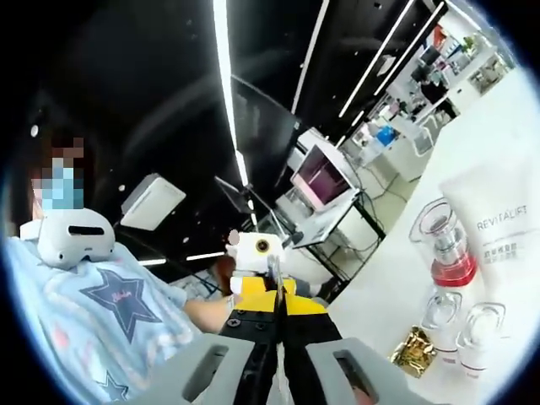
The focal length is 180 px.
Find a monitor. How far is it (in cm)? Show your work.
Location: (317, 179)
Endpoints: (302, 162), (335, 198)
Size in pixels = √((335 − 302)² + (198 − 162)²) = 49 px
Physical size ≈ 21.6 cm
Depth = focal length × physical size / size in pixels = 180 × 21.6 / 49 = 79.3 cm
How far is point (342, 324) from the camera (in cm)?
29.1
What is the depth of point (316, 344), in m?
0.054
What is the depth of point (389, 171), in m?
2.898
